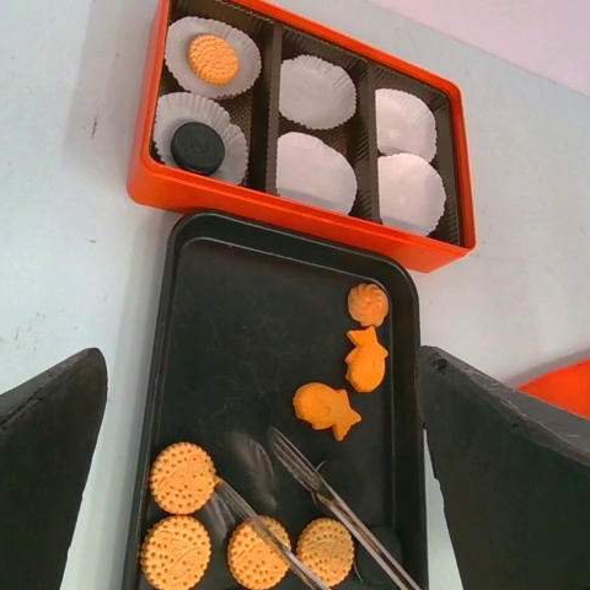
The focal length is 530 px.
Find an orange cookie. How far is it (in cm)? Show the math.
Pixel: (173, 550)
Opposite edges: (140, 553), (209, 553)
Span in pixels = 209 - 140 = 69 px
True span ~ 4.7 cm
Distance from the camera = focal length * true span / span in pixels = 530 * 4.7 / 69 = 36.1 cm
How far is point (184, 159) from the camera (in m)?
0.440
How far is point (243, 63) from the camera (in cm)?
49.1
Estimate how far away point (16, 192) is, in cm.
39.0
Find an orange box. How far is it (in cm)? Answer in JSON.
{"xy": [166, 187], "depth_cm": 39.9}
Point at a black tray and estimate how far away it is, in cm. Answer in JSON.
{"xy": [253, 318], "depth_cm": 44.1}
